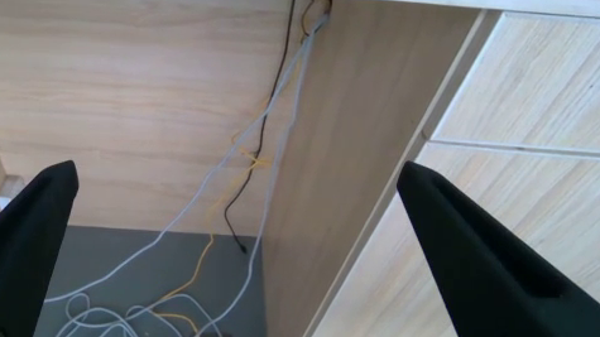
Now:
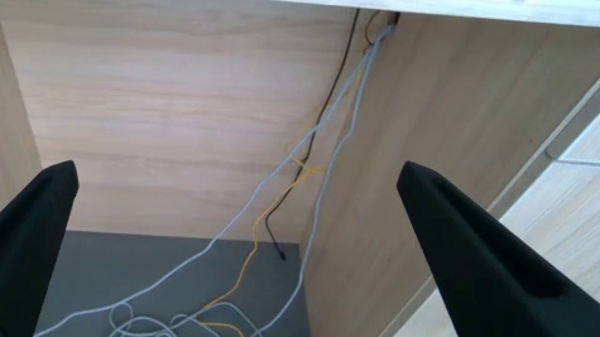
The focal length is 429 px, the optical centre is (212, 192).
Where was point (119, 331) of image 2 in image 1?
[74, 322]
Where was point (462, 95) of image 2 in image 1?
[370, 80]
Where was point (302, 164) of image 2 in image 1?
[253, 156]
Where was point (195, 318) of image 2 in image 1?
[151, 310]
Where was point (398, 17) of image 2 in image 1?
[331, 6]
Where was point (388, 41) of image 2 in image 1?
[323, 30]
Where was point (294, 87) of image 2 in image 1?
[240, 78]
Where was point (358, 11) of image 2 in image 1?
[294, 0]
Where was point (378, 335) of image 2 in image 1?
[309, 323]
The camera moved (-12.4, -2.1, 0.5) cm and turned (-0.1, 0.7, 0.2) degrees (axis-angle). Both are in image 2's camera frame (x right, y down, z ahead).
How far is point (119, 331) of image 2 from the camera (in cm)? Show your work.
In image 1: (74, 322)
Lens distortion: small
With the camera's turn undone = (74, 322) rotated by (0.1, -0.7, -0.2) degrees = (69, 322)
Shift in x = 69 − 119 = -50 px
Pixels from centre = 69 − 212 = -143 px
Depth = (focal length × move right − pixels from centre × move ahead) ÷ shift = (429 × (-12.4) − (-143) × 0.5) ÷ (-50) = (-5319.6 − (-71.5)) ÷ (-50) = -5248.1 ÷ (-50) = 105.0 cm
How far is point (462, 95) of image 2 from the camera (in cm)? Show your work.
In image 1: (370, 80)
Lens distortion: small
With the camera's turn undone = (370, 80) rotated by (0.1, -0.7, -0.2) degrees = (364, 79)
Shift in x = 364 − 462 = -98 px
Pixels from centre = 364 − 212 = 152 px
Depth = (focal length × move right − pixels from centre × move ahead) ÷ shift = (429 × (-12.4) − 152 × 0.5) ÷ (-98) = (-5319.6 − 76) ÷ (-98) = -5395.6 ÷ (-98) = 55.1 cm
